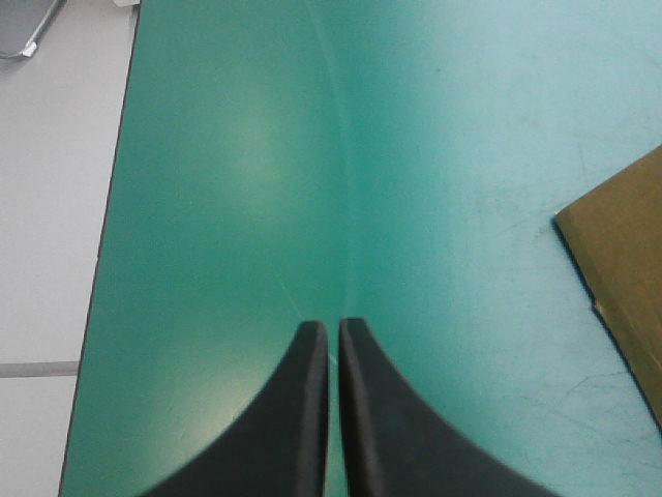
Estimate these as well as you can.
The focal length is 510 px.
The point at 288,262 is how far from the camera?
a. 143.7 cm b. 16.1 cm c. 69.3 cm d. 33.4 cm
d. 33.4 cm
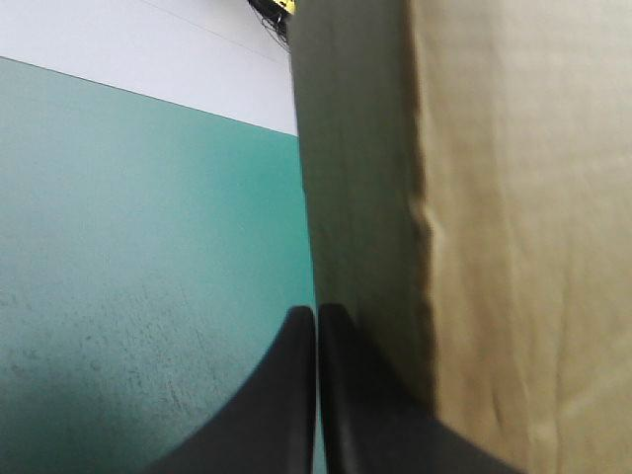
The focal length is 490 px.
The point at 258,436 is how far from the camera?
a. 6.6 cm b. 4.6 cm c. 3.2 cm d. 9.5 cm
a. 6.6 cm
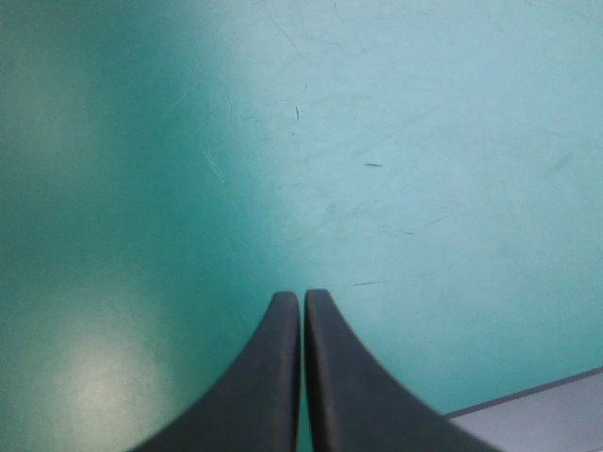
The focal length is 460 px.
The point at 105,180 is how far from the camera?
a. 46.7 cm b. 24.2 cm
b. 24.2 cm
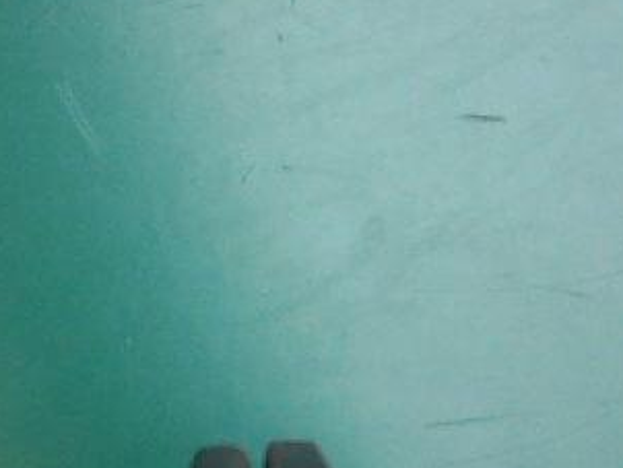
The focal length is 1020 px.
The point at 21,229 is how far from the camera?
a. 20.6 cm b. 13.8 cm
a. 20.6 cm
